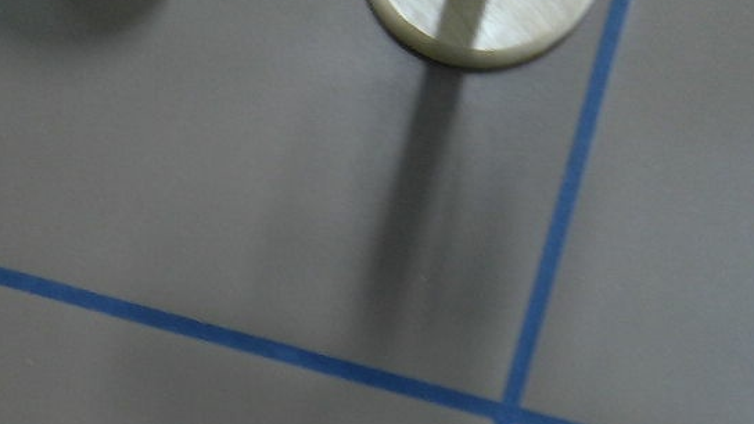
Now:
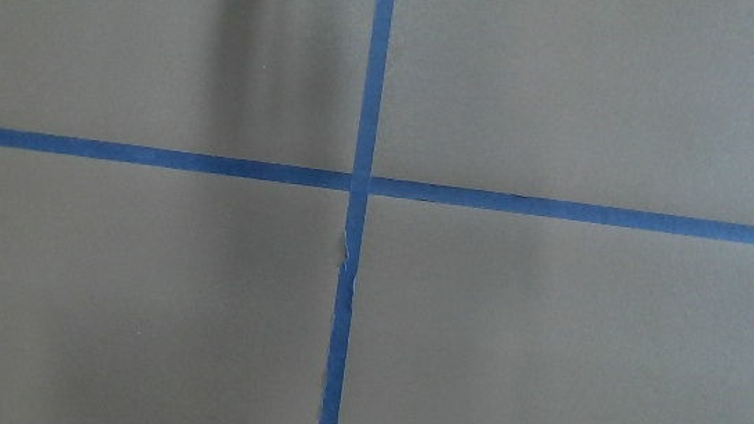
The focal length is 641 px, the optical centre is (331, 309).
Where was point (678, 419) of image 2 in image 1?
out of view
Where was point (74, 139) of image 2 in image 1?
[214, 325]
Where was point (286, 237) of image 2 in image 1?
out of view
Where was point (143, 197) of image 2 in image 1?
[277, 396]
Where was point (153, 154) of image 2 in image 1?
[293, 352]
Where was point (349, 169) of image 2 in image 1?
[497, 398]
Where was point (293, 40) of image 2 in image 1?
[454, 252]
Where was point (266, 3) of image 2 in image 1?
[431, 208]
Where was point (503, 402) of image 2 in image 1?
out of view
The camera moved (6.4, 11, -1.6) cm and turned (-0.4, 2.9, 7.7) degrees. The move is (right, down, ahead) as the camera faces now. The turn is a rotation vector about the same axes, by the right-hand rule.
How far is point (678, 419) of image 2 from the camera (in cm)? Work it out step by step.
Match in image 1: out of view, so can't triangulate
Depth by eye ≈ 34.9 cm
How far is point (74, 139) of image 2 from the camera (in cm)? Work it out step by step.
Match in image 1: (214, 325)
Lens distortion: small
Corrected for the turn = (214, 325) rotated by (0.4, -2.9, -7.7) degrees = (183, 339)
Disparity in y = 339 - 139 = 200 px
Pixels from centre = 339 - 309 = 30 px
Depth = (focal length * move down - pixels from centre * move ahead) / disparity = (641 * 11 - 30 * (-1.6)) / 200 = (7051 - (-48)) / 200 = 7099 / 200 = 35.5 cm
